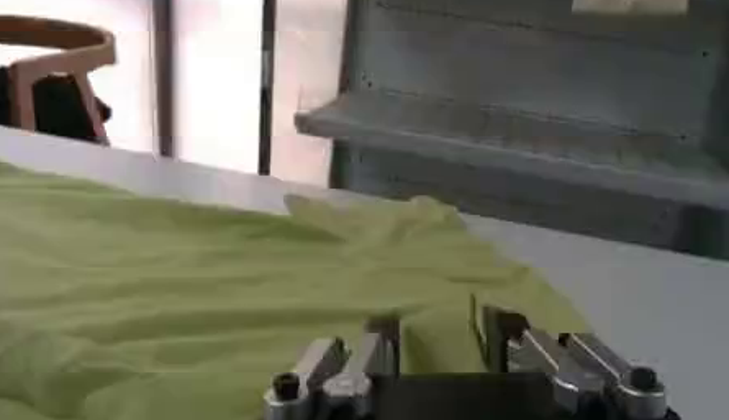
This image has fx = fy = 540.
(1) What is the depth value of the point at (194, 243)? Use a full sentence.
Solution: Along the camera's viewing axis, the point at (194, 243) is 15.8 inches out.
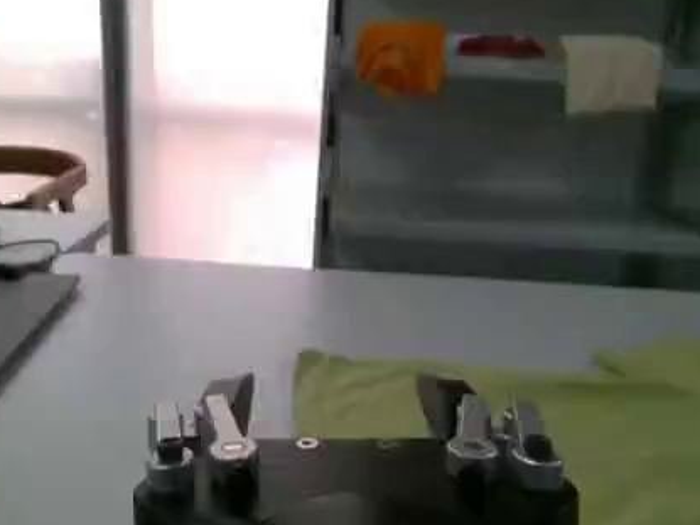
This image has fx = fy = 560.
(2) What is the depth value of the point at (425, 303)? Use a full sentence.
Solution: Along the camera's viewing axis, the point at (425, 303) is 25.8 inches out.
